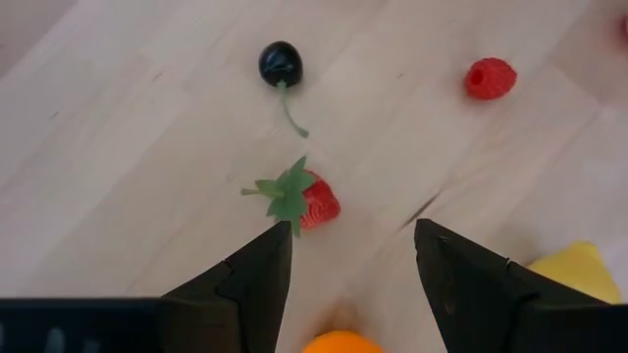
### Can you tell me whether the black cherry or the raspberry is farther from the gripper's fingertips?
The raspberry.

### The leafy strawberry @ (312,200) stays put; if you carried the raspberry there, would you move it right or left across the image?
Left.

### Which vertical direction in the frame gets the leafy strawberry @ (312,200) over to the black cherry?
Up.

